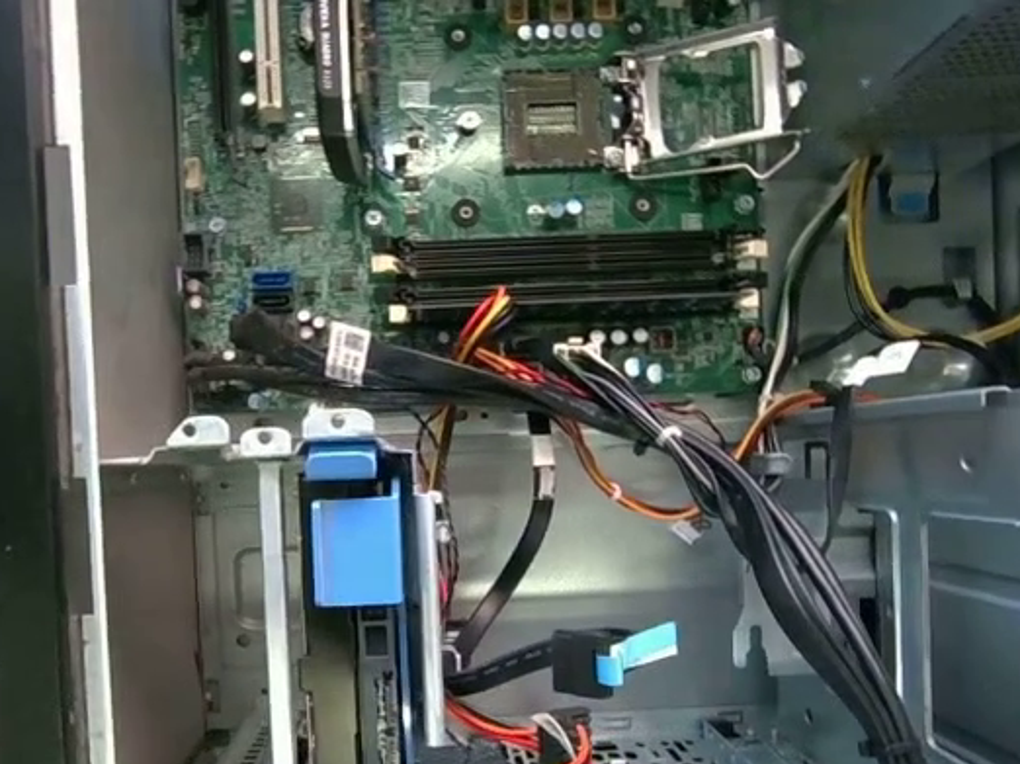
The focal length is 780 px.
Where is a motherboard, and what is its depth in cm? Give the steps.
Location: (395, 161)
Edge pixels: (182, 199), (759, 199)
Span in pixels = 759 - 182 = 577 px
Physical span ≈ 24.3 cm
Depth = focal length × physical span / span in pixels = 780 × 24.3 / 577 = 32.8 cm
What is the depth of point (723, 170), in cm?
32.2
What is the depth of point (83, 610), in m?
0.178
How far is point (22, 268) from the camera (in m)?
0.171
